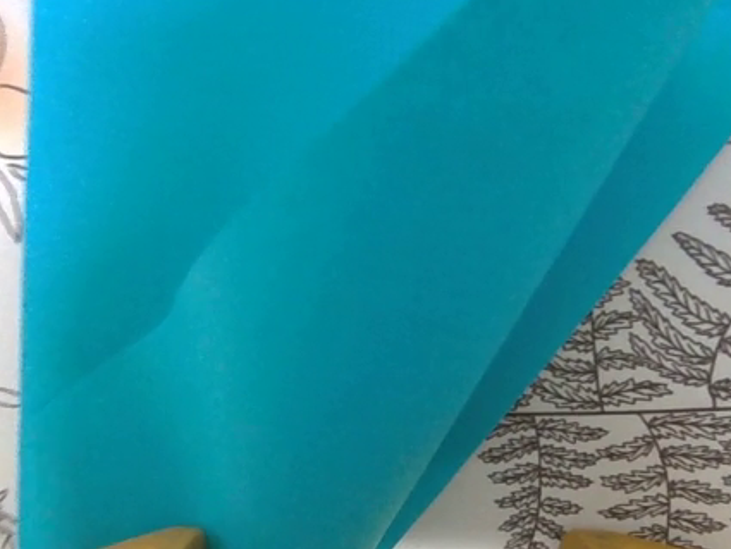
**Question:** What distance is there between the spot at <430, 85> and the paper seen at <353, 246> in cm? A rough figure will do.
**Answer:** 2 centimeters

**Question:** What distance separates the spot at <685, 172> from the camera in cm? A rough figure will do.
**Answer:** 7 centimeters

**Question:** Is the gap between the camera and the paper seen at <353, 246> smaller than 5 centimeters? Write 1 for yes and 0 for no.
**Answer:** 0

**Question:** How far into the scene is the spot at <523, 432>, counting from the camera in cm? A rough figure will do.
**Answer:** 8 centimeters

